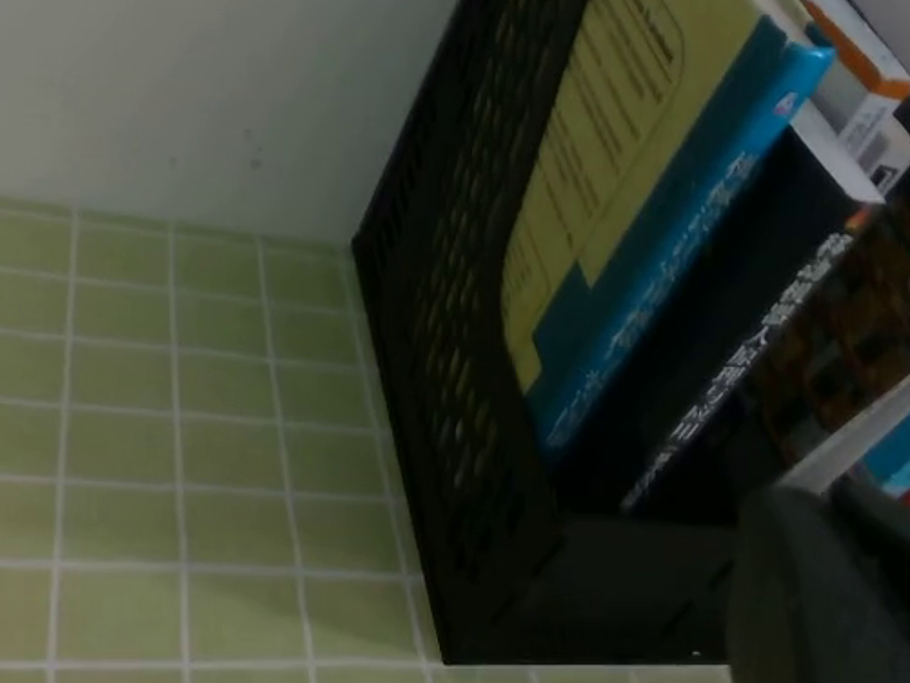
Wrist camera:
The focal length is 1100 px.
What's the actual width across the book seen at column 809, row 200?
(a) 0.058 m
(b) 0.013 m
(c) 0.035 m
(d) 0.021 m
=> c
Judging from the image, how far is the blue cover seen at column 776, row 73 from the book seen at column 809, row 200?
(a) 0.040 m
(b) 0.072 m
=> a
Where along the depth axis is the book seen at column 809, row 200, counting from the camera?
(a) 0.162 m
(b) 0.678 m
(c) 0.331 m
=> c
